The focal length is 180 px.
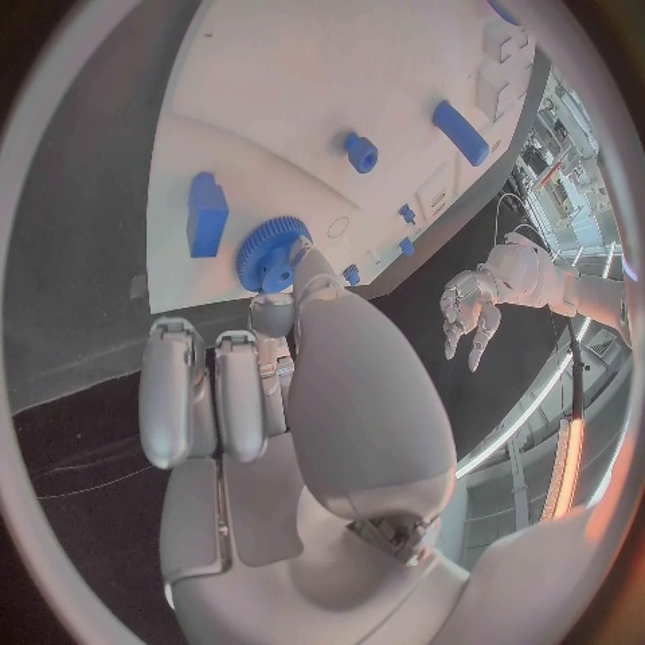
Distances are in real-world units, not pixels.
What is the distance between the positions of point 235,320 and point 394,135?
0.743 ft

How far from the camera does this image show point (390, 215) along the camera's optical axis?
198mm

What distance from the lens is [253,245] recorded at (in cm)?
11.7

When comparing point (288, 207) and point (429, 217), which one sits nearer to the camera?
point (288, 207)

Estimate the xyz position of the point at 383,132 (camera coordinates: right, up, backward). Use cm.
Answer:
(4.7, 10.8, -9.7)

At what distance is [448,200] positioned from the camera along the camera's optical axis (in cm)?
23.3

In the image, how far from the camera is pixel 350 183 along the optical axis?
125mm

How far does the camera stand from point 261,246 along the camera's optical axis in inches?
4.69

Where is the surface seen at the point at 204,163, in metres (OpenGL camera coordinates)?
(-0.054, 0.062, -0.065)

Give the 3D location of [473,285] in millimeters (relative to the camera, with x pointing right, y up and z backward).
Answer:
(288, 54, -259)

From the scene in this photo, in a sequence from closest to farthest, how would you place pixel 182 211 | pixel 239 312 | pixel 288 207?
pixel 182 211, pixel 288 207, pixel 239 312

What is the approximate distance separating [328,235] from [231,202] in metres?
0.100

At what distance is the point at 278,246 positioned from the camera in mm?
127

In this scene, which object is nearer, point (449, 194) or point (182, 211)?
point (182, 211)

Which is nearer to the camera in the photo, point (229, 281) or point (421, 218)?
point (229, 281)

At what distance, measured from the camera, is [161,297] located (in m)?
0.109

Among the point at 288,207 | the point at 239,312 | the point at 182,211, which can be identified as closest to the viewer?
the point at 182,211

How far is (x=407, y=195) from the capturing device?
0.178m

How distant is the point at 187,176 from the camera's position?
0.065 meters

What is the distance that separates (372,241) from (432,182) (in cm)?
10.0

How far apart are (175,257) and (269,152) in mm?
78

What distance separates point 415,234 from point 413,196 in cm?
13.3

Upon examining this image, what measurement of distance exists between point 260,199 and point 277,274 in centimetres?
4.8
